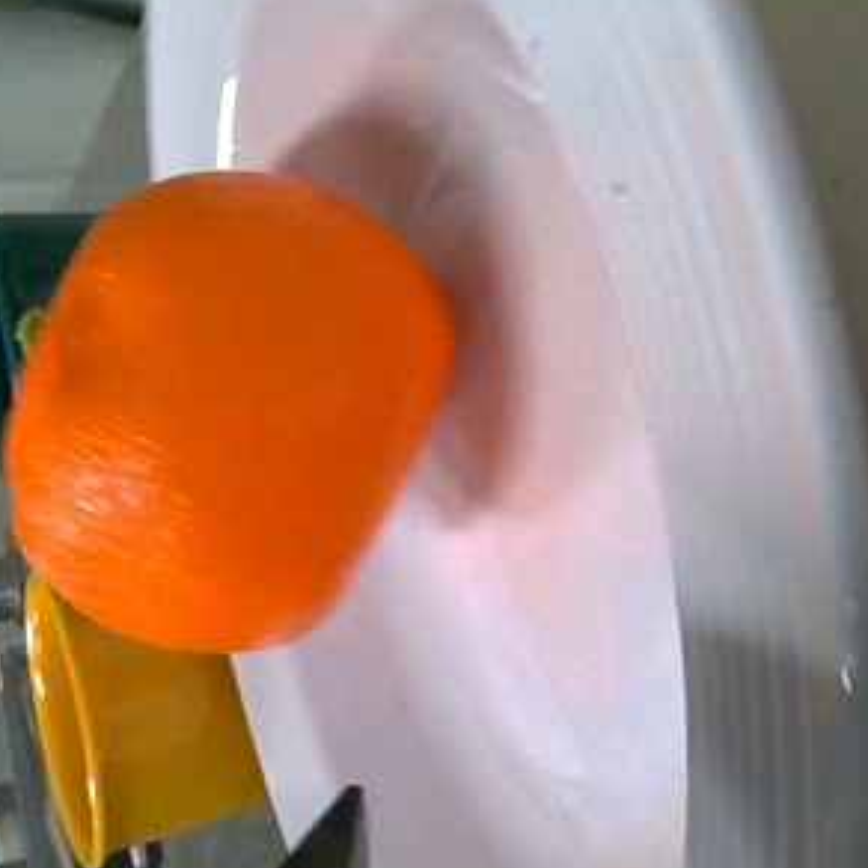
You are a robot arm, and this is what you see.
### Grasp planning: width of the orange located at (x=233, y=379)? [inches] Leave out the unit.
2.1

